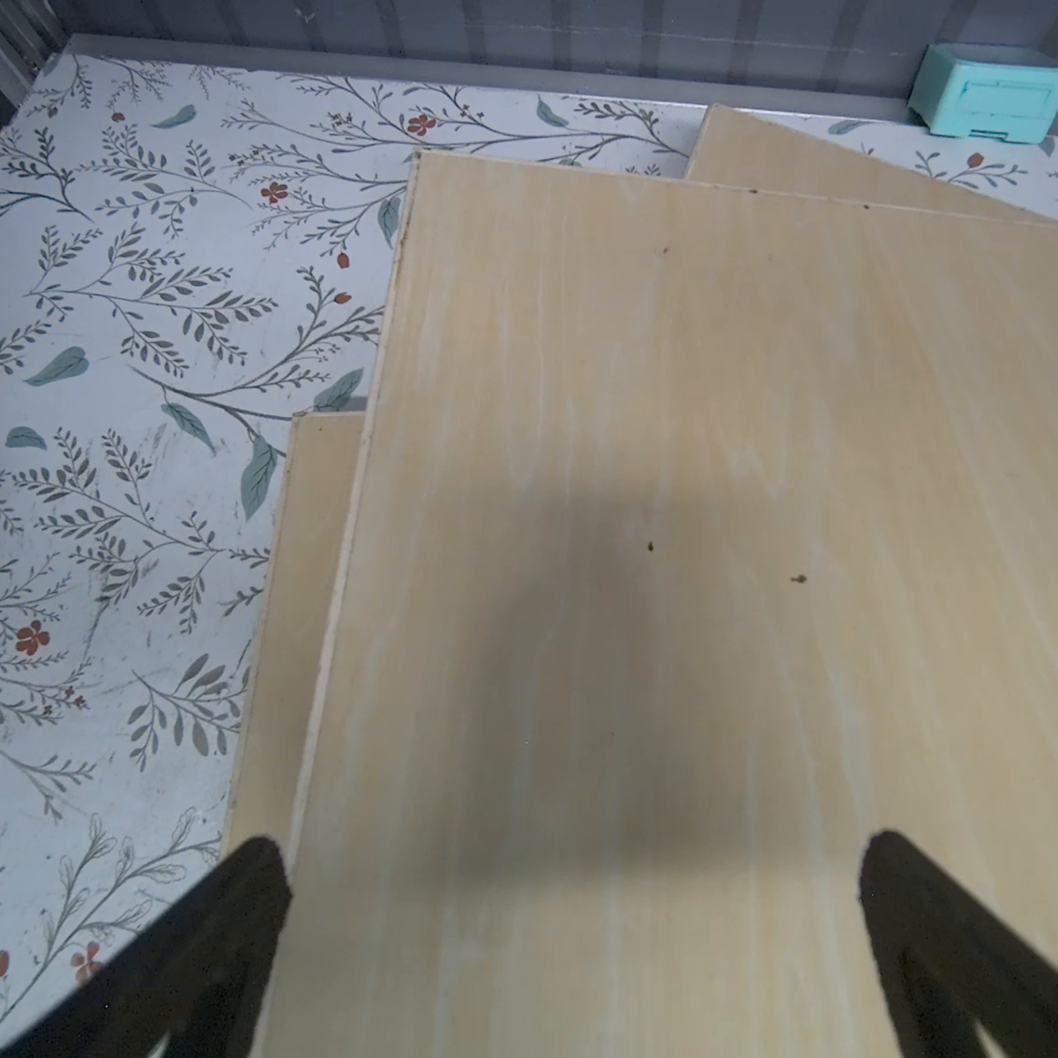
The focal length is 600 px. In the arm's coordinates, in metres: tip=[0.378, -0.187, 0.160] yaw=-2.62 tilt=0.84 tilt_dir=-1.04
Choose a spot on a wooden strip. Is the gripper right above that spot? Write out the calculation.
Wooden strip: at (812, 570)
Going straight down, the gripper lands at: (571, 834)
Error right in the image ≈ 0.074 m
Error up in the image ≈ 0.066 m
Image right, in the arm's axes = (cos(yaw), sin(yaw)) = (cos(-2.62), sin(-2.62)) = (-0.867, -0.498)
Image up, in the arm's axes = (-sin(yaw), cos(yaw)) = (0.498, -0.867)
Move = error right · image right + error up · image up = 0.074 · (-0.867, -0.498) + 0.066 · (0.498, -0.867) = (-0.031, -0.094) m
Goal = tip + move = (0.378, -0.187) + (-0.031, -0.094) = (0.347, -0.281) m
Length of the move = √((-0.031)² + (-0.094)²) = 0.099 m
Lined up (within 0.02 m)? 0.099 ≥ 0.02, so no
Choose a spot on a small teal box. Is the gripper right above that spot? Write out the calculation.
Small teal box: at (988, 90)
Going straight down, the gripper lands at: (571, 834)
Error right in the image ≈ 0.217 m
Error up in the image ≈ 0.319 m
Image right, in the arm's axes = (cos(yaw), sin(yaw)) = (cos(-2.62), sin(-2.62)) = (-0.867, -0.498)
Image up, in the arm's axes = (-sin(yaw), cos(yaw)) = (0.498, -0.867)
Move = error right · image right + error up · image up = 0.217 · (-0.867, -0.498) + 0.319 · (0.498, -0.867) = (-0.029, -0.385) m
Goal = tip + move = (0.378, -0.187) + (-0.029, -0.385) = (0.349, -0.572) m
Length of the move = √((-0.029)² + (-0.385)²) = 0.386 m
Lined up (within 0.02 m)? 0.386 ≥ 0.02, so no
